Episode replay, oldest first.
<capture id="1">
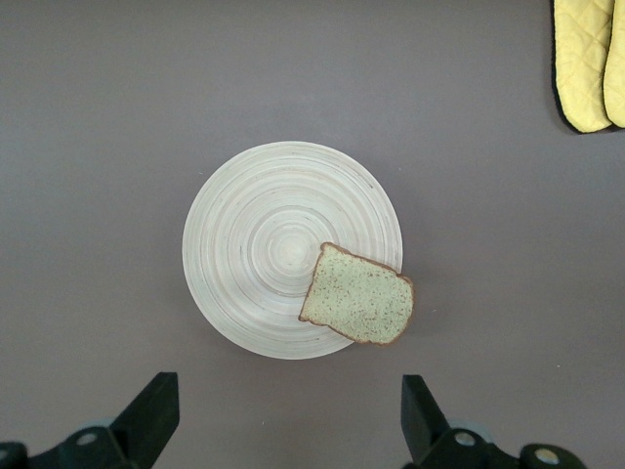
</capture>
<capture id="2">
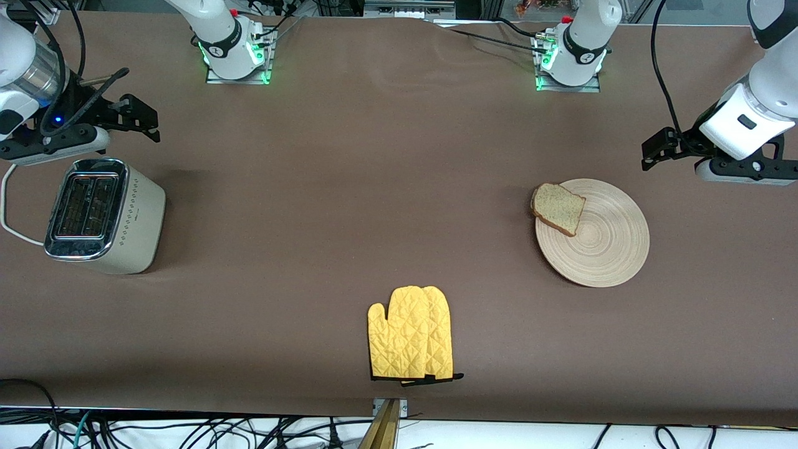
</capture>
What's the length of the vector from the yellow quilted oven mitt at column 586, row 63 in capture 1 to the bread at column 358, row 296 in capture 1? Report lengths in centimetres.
43.2
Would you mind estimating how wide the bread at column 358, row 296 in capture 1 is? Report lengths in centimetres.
13.8
